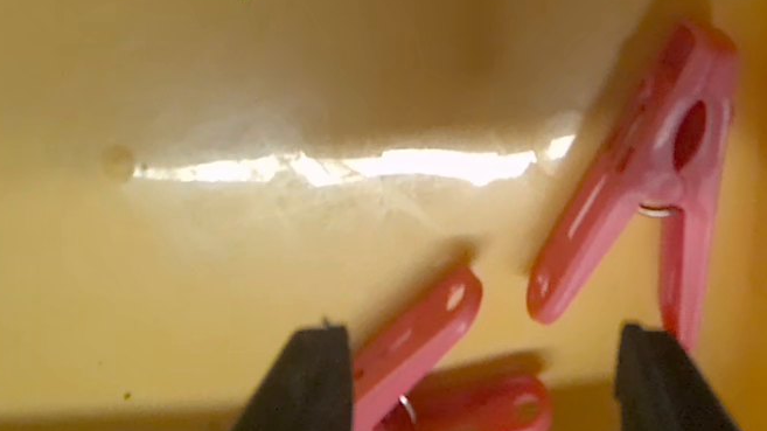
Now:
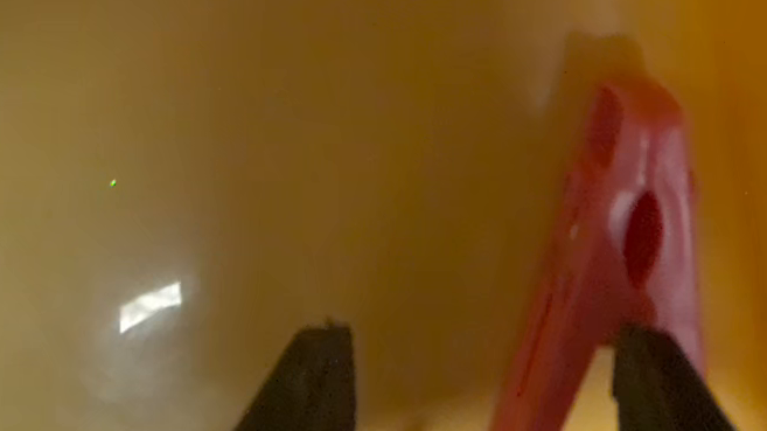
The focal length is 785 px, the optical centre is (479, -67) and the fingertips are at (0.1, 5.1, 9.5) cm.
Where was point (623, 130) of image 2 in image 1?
[692, 55]
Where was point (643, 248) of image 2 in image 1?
[689, 139]
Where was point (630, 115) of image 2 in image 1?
[700, 44]
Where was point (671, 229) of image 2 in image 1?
[708, 136]
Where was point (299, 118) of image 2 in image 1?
out of view
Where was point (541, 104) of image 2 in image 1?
[633, 22]
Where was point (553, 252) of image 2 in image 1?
[619, 134]
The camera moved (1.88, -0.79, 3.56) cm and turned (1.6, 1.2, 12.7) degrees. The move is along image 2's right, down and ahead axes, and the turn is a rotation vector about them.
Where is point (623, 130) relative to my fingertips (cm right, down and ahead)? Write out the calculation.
Match in image 1: (692, 55)
Lens distortion: small
With the camera's turn undone = (692, 55) rotated by (-1.6, -1.2, -12.7) degrees = (699, 29)
Disparity in y = 29 - 130 = -101 px
Pixels from centre = 29 - (-67) = 96 px
Depth = (focal length · move down - pixels from centre · move ahead) / disparity = (785 · (-0.79) - 96 · 3.56) / (-101) = (-620.15 - 341.76) / (-101) = -961.91 / (-101) = 9.5 cm
Right of the camera ≈ 1.8 cm
Down from the camera ≈ 2.2 cm
Offset = (right, down, depth) - fingertips = (1.8, 2.2, 9.5) - (0.1, 5.1, 9.5) = (1.7, -2.9, 0.0) cm
Is that point where the fingertips would close? no
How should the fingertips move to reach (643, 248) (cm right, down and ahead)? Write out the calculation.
Match in image 1: (689, 139)
Lens distortion: small
With the camera's turn undone = (689, 139) rotated by (-1.6, -1.2, -12.7) degrees = (715, 111)
Disparity in y = 111 - 248 = -137 px
Pixels from centre = 111 - (-67) = 178 px
Depth = (focal length · move down - pixels from centre · move ahead) / disparity = (785 · (-0.79) - 178 · 3.56) / (-137) = (-620.15 - 633.68) / (-137) = -1253.83 / (-137) = 9.2 cm
Right of the camera ≈ 1.9 cm
Down from the camera ≈ 3.4 cm
Offset = (right, down, depth) - fingertips = (1.9, 3.4, 9.2) - (0.1, 5.1, 9.5) = (1.8, -1.7, -0.3) cm
Is that point where the fingertips would close? maybe
